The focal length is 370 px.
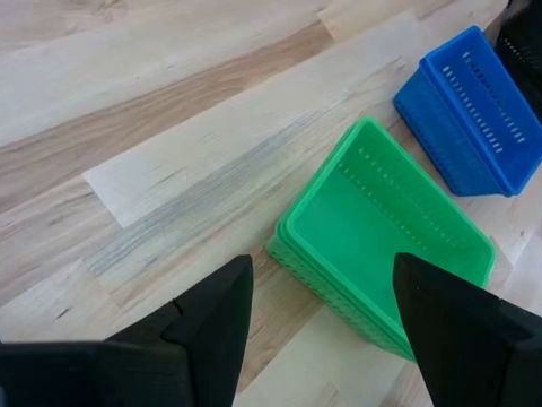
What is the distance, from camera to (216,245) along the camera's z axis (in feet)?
0.849

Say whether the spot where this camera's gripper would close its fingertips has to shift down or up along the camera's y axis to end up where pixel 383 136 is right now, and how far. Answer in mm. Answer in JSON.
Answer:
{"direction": "up", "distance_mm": 68}

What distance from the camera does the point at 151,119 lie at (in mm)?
263

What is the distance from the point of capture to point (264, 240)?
0.903 feet

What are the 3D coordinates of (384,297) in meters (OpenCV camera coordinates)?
(0.095, 0.079, 0.301)

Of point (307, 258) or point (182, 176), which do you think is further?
point (182, 176)

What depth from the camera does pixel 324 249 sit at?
28.8cm

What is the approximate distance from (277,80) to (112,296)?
0.214 m

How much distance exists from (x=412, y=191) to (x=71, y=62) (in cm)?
26.0

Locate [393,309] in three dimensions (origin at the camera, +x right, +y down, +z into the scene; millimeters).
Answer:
(104, 89, 302)

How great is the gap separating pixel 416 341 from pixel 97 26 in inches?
11.24

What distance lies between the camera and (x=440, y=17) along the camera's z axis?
1.495 ft

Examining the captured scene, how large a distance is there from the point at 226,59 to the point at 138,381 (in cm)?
29.4

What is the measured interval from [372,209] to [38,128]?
0.248 m

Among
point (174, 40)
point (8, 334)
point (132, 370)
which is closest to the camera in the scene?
point (132, 370)

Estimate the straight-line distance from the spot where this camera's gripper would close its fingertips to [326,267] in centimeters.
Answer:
12.2

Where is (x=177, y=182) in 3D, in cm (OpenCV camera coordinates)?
(-6.5, -1.5, 26.0)

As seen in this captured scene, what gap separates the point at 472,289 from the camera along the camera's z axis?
7.6 cm

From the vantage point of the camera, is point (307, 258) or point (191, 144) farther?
point (191, 144)

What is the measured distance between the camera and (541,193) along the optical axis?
450 millimetres

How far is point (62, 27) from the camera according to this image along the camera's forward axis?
254 mm

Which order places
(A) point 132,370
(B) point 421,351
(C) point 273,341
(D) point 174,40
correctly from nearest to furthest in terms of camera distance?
1. (A) point 132,370
2. (B) point 421,351
3. (C) point 273,341
4. (D) point 174,40

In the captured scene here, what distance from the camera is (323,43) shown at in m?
0.355

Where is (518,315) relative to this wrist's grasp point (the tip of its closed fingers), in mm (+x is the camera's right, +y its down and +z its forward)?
(30, 0, -45)

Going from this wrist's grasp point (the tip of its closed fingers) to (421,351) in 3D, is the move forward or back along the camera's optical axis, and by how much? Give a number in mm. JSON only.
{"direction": "back", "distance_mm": 23}

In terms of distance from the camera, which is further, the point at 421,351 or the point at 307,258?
the point at 307,258

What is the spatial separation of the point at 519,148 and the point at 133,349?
0.462 metres
